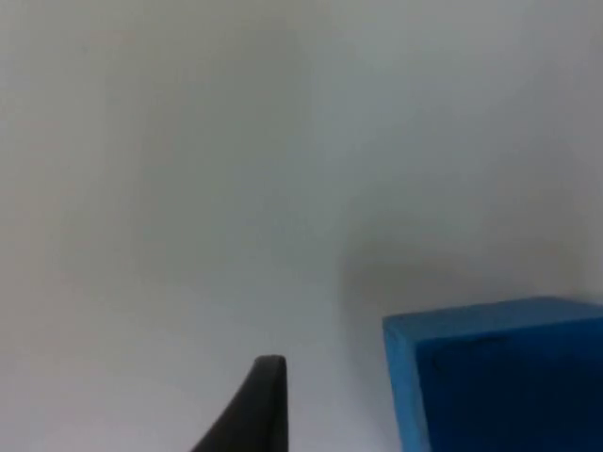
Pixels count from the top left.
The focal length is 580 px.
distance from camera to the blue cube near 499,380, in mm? 126 mm
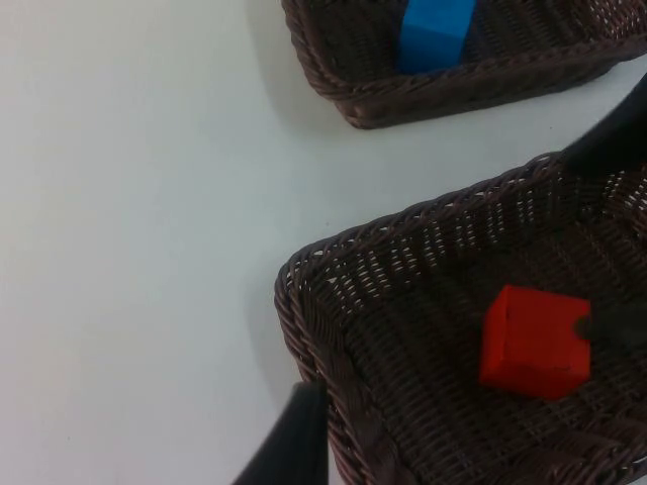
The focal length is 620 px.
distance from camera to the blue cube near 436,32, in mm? 471 mm
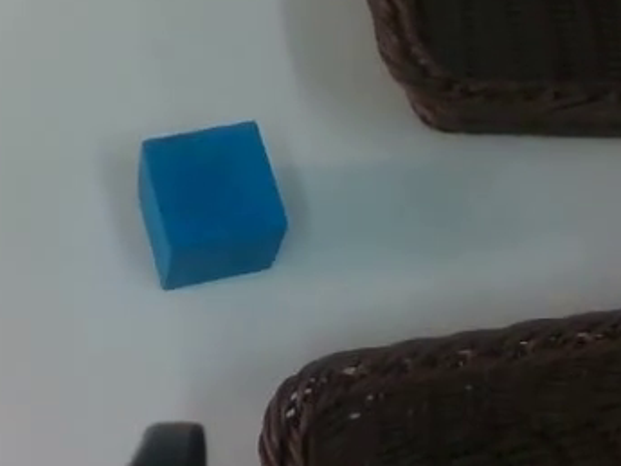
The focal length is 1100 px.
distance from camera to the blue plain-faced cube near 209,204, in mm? 436 mm
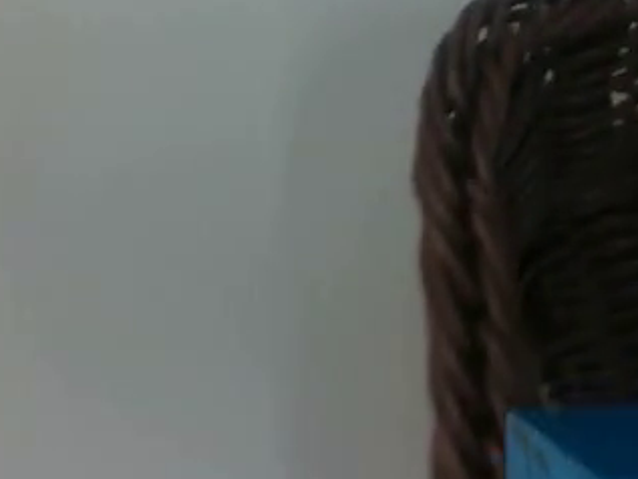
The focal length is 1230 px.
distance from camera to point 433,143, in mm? 244 mm
